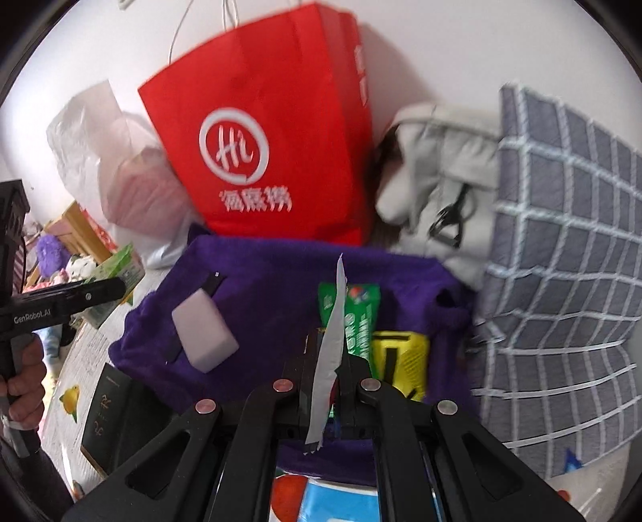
- I'm checking: the spot at (502, 217) further than 6 centimeters from the camera?
A. No
B. Yes
- B
- how far between the spot at (502, 217) and the spot at (289, 163)
A. 10.8 centimeters
B. 18.1 centimeters
- B
- Which is nearer in depth, the spot at (498, 387) or the spot at (521, 169)?
A. the spot at (521, 169)
B. the spot at (498, 387)
- A
- quick q: the spot at (189, 160) under 12 centimeters from the cam?
A. No
B. Yes
- A
- Give me the direct distance from the spot at (189, 160) to the spot at (521, 169).
A. 31.3 centimeters
B. 14.8 centimeters
C. 7.0 centimeters
- A
- Say whether the spot at (242, 125) is located less than 43 centimeters from the camera that shot this.
A. Yes
B. No
- A
